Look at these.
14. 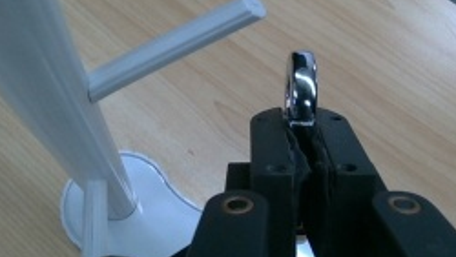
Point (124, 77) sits 4.1 inches from the camera.
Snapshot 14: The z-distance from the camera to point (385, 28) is 12.0 inches.
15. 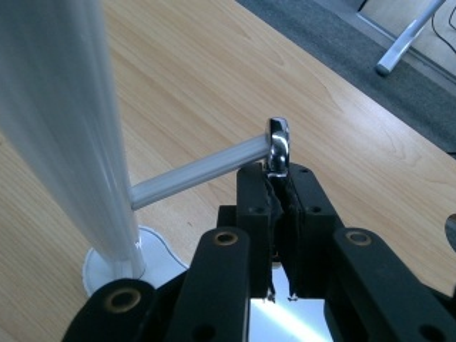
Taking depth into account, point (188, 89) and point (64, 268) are 7.3 inches apart.
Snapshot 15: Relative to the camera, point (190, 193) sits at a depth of 10.1 inches.
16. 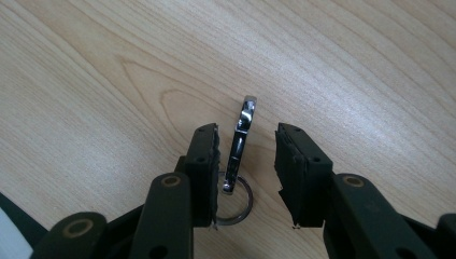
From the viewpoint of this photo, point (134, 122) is 5.0 inches away.
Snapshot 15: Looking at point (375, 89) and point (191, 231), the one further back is point (375, 89).
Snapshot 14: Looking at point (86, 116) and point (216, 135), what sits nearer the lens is point (86, 116).
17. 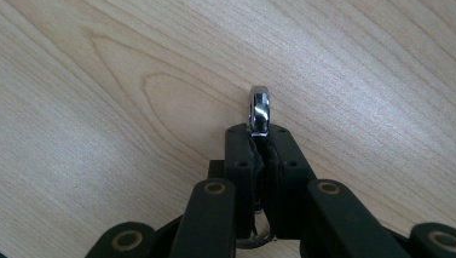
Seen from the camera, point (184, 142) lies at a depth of 4.4 inches.
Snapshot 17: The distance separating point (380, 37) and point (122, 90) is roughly 4.3 inches.
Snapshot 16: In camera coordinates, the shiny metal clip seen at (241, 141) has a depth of 4.2 inches.
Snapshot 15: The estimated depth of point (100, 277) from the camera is 8.2 inches.
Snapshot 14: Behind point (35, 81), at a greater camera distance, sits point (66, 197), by 4.9 inches.
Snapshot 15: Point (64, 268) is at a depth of 8.5 inches.
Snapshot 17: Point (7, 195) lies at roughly 4.5 inches from the camera.
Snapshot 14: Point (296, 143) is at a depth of 3.7 inches.
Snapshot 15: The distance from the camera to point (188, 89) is 11.9 inches.
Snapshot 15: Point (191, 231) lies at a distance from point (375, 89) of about 50.2 inches.
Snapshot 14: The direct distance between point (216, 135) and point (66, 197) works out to 3.6 inches.
